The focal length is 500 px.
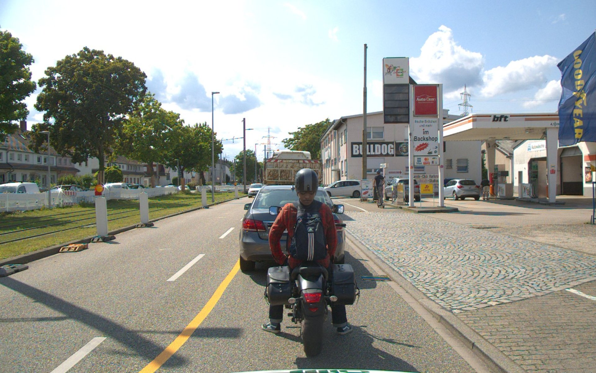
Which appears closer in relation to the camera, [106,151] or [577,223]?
[577,223]

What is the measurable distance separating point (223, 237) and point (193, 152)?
201ft

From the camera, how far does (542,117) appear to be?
28676 millimetres

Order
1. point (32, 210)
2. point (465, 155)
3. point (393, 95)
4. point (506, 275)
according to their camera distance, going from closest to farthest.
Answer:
point (506, 275), point (393, 95), point (32, 210), point (465, 155)

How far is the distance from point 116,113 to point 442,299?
125 feet

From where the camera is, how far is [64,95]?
38.6 metres

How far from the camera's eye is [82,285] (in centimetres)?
785

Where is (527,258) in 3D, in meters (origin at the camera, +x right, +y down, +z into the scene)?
(4.17, 1.33, 9.31)

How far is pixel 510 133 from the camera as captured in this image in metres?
33.4

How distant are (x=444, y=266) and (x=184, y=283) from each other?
4550 mm

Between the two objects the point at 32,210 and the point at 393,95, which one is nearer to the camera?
the point at 393,95

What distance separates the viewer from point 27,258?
1058 centimetres

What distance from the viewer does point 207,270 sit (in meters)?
8.85

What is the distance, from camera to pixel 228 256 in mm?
10526

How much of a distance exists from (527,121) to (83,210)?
27.2m

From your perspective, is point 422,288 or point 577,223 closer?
point 422,288

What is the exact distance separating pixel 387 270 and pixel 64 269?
19.9ft

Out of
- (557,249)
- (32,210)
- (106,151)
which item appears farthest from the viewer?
(106,151)

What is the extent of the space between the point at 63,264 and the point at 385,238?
25.8 feet

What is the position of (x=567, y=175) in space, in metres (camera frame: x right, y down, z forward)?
(22.56, -0.68, 42.78)

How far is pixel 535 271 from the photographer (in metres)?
7.99

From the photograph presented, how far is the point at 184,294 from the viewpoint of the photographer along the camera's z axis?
703cm

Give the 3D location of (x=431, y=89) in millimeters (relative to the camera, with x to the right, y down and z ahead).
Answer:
(6562, -4582, 25628)
